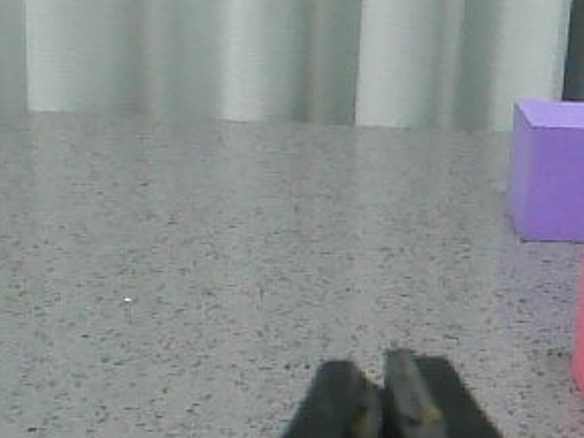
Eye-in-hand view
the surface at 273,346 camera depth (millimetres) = 373
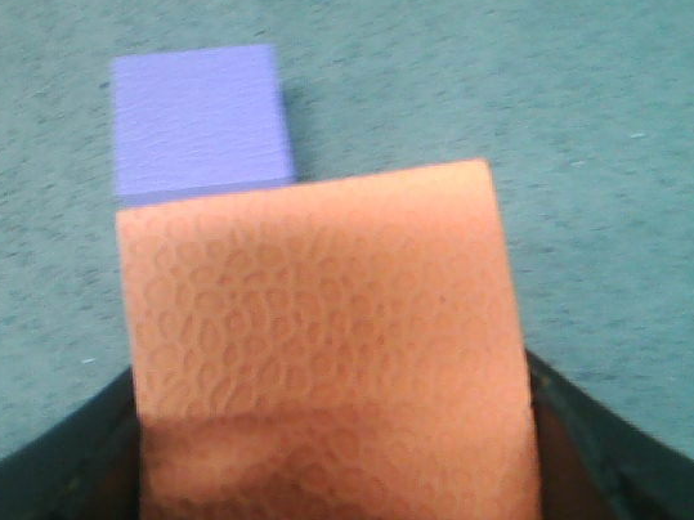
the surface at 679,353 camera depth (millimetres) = 253
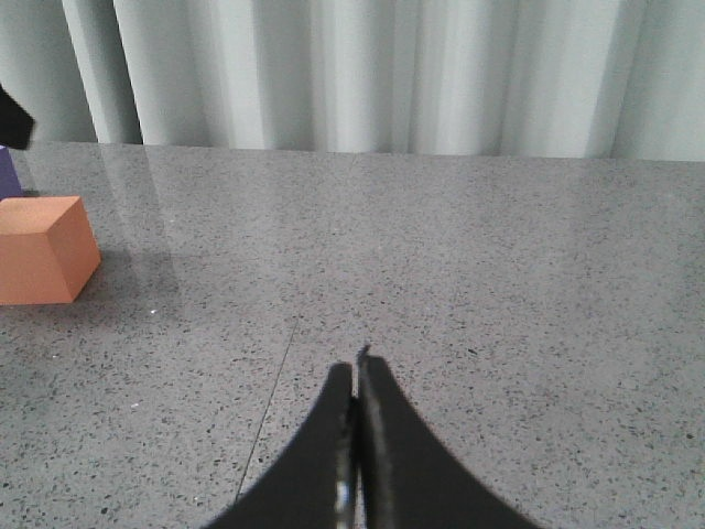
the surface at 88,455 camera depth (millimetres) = 292
